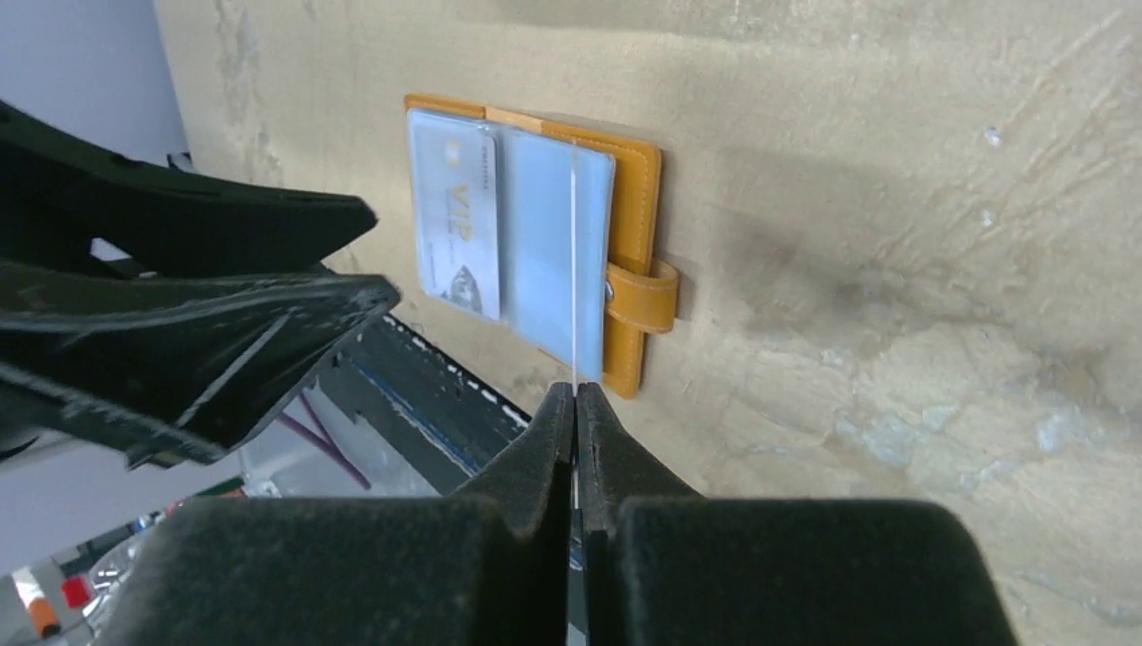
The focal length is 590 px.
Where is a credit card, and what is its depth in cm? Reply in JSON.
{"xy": [450, 140], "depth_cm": 26.0}
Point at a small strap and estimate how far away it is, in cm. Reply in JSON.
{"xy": [644, 303], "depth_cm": 21.1}
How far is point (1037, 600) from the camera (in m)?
0.16
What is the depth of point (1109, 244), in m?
0.13
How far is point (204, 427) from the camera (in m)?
0.19
